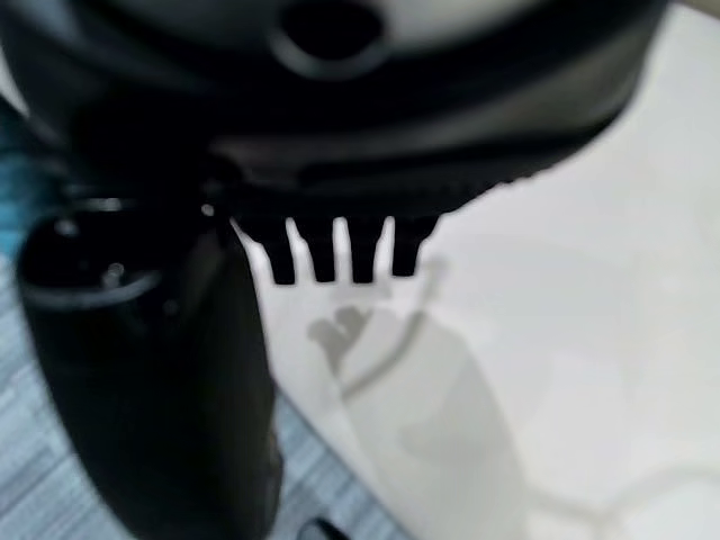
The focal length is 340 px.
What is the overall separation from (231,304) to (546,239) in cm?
20.6

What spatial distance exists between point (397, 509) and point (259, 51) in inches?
7.97

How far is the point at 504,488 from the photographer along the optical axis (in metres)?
0.171

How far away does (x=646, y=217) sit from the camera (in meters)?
0.217

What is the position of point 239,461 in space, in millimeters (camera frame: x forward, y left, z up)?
(93, 33, -49)

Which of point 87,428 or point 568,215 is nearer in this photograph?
point 87,428

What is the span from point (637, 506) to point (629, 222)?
16.1cm

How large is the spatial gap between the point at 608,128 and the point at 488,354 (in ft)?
0.493

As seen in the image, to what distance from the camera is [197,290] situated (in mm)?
71

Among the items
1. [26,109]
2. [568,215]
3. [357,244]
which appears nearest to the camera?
[26,109]

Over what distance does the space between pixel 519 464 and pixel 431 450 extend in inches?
1.73

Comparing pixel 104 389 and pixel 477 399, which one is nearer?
pixel 104 389

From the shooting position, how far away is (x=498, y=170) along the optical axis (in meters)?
0.066

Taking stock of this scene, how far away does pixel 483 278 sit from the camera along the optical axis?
0.700ft

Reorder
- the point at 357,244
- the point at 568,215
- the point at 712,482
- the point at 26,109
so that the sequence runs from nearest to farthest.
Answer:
1. the point at 26,109
2. the point at 357,244
3. the point at 712,482
4. the point at 568,215

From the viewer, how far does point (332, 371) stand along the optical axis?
0.204 m

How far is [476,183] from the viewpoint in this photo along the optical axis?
0.071 metres

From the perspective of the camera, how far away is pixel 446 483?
0.576 feet

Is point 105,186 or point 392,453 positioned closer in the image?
point 105,186

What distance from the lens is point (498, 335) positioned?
199mm

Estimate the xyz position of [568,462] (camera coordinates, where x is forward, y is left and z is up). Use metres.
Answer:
(0.171, -0.105, -0.091)

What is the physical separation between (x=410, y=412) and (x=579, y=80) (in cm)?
17.3

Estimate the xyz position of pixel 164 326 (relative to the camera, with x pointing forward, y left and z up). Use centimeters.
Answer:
(6.6, 3.8, -0.9)
